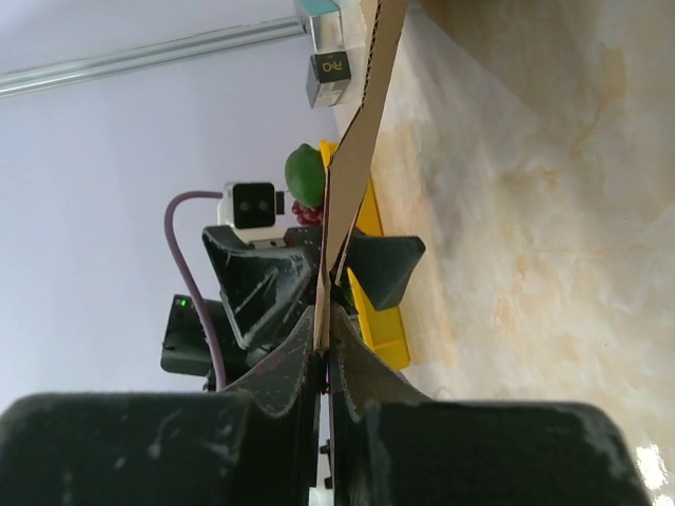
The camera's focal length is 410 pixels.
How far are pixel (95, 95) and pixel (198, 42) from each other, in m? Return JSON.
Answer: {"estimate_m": 0.24}
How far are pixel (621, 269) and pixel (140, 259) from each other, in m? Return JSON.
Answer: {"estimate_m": 0.85}
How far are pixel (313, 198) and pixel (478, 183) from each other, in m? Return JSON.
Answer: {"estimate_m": 0.36}
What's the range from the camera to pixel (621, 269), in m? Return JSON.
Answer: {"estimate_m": 0.15}
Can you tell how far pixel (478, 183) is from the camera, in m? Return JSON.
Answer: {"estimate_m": 0.26}
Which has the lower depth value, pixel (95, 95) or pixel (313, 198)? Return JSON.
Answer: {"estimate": "pixel (313, 198)"}
